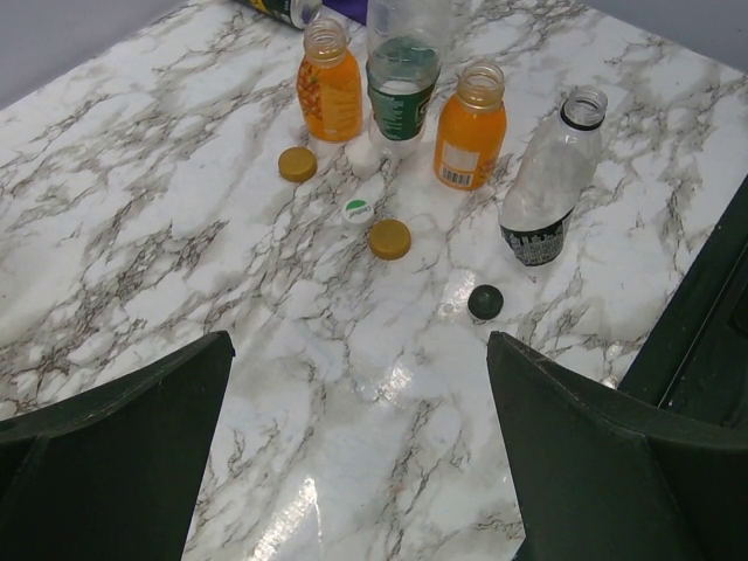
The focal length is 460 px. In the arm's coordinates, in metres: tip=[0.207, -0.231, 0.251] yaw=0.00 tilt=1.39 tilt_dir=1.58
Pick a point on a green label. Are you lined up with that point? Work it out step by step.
Green label: pixel (399, 111)
Where the gripper would land if lowered straight down: (371, 461)
Offset right in the picture ≈ 0.024 m
Offset up in the picture ≈ 0.273 m
Picture right, in the arm's axes = (cos(yaw), sin(yaw)) = (cos(0.00), sin(0.00)) = (1.000, 0.000)
Picture up, in the arm's axes = (-sin(yaw), cos(yaw)) = (0.000, 1.000)
Move = offset right × picture right + offset up × picture up = 0.024 × (1.000, 0.000) + 0.273 × (0.000, 1.000) = (0.024, 0.273) m
Target = tip + move = (0.207, -0.231) + (0.024, 0.273) = (0.231, 0.042) m
Distance to move = √(0.024² + 0.273²) = 0.274 m
Lined up (within 0.02 m)? 0.274 ≥ 0.02, so no
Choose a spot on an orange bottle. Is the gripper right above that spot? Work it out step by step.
Orange bottle: pixel (329, 82)
Where the gripper would land if lowered straight down: (371, 461)
Offset right in the picture ≈ -0.042 m
Offset up in the picture ≈ 0.329 m
Picture right, in the arm's axes = (cos(yaw), sin(yaw)) = (cos(0.00), sin(0.00)) = (1.000, 0.000)
Picture up, in the arm's axes = (-sin(yaw), cos(yaw)) = (0.000, 1.000)
Move = offset right × picture right + offset up × picture up = -0.042 × (1.000, 0.000) + 0.329 × (0.000, 1.000) = (-0.042, 0.329) m
Target = tip + move = (0.207, -0.231) + (-0.042, 0.329) = (0.165, 0.098) m
Distance to move = √((-0.042)² + 0.329²) = 0.332 m
Lined up (within 0.02 m)? 0.332 ≥ 0.02, so no
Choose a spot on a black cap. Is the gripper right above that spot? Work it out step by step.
Black cap: pixel (486, 298)
Where the gripper would land if lowered straight down: (371, 461)
Offset right in the picture ≈ 0.100 m
Offset up in the picture ≈ 0.132 m
Picture right, in the arm's axes = (cos(yaw), sin(yaw)) = (cos(0.00), sin(0.00)) = (1.000, 0.000)
Picture up, in the arm's axes = (-sin(yaw), cos(yaw)) = (0.000, 1.000)
Move = offset right × picture right + offset up × picture up = 0.100 × (1.000, 0.000) + 0.132 × (0.000, 1.000) = (0.100, 0.132) m
Target = tip + move = (0.207, -0.231) + (0.100, 0.132) = (0.307, -0.099) m
Distance to move = √(0.100² + 0.132²) = 0.166 m
Lined up (within 0.02 m)? 0.166 ≥ 0.02, so no
